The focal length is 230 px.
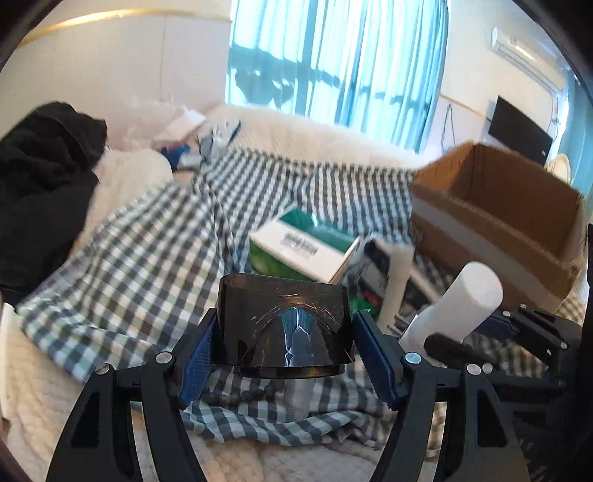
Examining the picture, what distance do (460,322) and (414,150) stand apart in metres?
2.338

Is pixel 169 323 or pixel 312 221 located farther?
pixel 312 221

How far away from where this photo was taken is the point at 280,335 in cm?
9.5

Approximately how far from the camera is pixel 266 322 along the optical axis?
0.097 meters

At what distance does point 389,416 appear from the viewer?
6.45 inches

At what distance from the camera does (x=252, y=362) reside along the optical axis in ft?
0.287

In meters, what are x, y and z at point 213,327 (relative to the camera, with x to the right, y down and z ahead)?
(-0.034, 0.033, 0.097)

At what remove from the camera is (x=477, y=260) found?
21.7 centimetres

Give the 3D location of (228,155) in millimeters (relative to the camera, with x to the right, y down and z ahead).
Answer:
(-125, -208, 443)

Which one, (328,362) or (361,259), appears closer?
(328,362)

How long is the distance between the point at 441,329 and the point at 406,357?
61 millimetres

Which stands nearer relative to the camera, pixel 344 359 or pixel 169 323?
pixel 344 359

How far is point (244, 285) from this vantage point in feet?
0.340

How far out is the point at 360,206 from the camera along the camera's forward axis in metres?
0.416

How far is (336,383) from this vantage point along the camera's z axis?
0.198m

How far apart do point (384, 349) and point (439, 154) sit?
7.570ft

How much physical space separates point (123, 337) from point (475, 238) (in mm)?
371

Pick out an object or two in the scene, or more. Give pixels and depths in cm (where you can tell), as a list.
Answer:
- checked cloth (147, 256): 20.3 cm
- glossy black box (283, 325): 9.7 cm
- black garment (41, 178)
